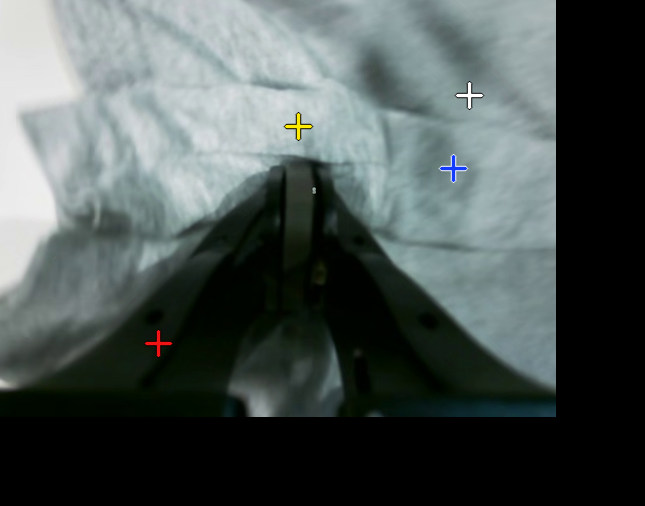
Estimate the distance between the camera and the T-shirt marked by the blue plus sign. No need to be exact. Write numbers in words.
One hundred thirty-two millimetres

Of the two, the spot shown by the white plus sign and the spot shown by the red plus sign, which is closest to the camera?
The spot shown by the red plus sign

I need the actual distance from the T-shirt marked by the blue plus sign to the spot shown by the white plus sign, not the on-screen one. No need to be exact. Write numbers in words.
Thirty millimetres

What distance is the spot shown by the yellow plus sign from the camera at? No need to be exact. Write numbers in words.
One hundred seventeen millimetres

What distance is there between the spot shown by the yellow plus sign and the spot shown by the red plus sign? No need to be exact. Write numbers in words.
Eighty-three millimetres

